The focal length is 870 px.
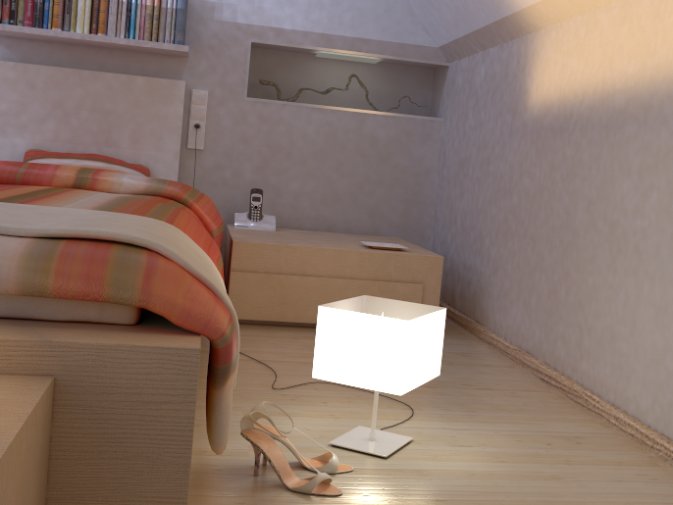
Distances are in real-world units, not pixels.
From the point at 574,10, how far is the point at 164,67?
2.11 metres

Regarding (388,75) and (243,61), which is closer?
(243,61)

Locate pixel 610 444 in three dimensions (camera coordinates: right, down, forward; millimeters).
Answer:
(712, 499, 2250)

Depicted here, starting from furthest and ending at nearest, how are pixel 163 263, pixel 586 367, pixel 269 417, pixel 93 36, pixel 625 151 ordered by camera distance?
pixel 93 36 → pixel 586 367 → pixel 625 151 → pixel 269 417 → pixel 163 263

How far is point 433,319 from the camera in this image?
6.74 ft

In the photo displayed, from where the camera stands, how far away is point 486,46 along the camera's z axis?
381cm

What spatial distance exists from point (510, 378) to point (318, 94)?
2251 mm

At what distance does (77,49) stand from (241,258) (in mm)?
1487

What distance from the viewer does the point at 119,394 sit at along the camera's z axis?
1329 mm

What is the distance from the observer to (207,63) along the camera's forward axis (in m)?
4.24

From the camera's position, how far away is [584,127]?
9.13 feet

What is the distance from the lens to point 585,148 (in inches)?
109

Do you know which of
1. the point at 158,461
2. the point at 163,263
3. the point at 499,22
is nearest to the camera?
the point at 158,461

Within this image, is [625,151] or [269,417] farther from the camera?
[625,151]

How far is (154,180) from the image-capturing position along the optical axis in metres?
3.25

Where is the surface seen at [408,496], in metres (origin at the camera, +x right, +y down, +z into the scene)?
(0.15, 0.50, 1.78)

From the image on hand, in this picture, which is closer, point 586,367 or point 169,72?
point 586,367

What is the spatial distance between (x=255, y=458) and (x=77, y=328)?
0.58 metres

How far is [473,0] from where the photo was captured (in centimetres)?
358

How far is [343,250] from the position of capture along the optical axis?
3.49 metres

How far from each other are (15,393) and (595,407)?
180 cm

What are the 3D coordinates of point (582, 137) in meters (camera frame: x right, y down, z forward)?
(0.80, -0.37, 2.79)

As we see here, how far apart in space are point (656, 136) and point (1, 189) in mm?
1861
